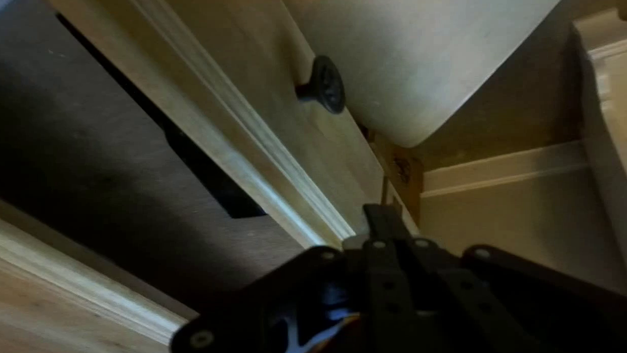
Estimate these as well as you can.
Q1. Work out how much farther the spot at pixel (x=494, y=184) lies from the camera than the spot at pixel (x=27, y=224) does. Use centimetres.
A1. Around 81.5 centimeters.

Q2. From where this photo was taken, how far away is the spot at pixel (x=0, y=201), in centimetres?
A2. Around 22.8 centimeters.

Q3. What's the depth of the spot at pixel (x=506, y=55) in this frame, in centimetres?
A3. Around 40.1 centimeters.

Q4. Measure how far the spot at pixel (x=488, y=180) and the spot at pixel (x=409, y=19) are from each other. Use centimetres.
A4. Around 78.5 centimeters.

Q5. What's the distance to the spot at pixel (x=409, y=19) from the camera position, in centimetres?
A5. Around 39.7 centimeters.

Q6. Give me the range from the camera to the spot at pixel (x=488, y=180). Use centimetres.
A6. Around 105.3 centimeters.

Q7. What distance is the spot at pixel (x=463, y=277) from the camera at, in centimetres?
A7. Around 10.0 centimeters.

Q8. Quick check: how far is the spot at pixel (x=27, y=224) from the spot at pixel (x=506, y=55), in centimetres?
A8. Around 45.1 centimeters.

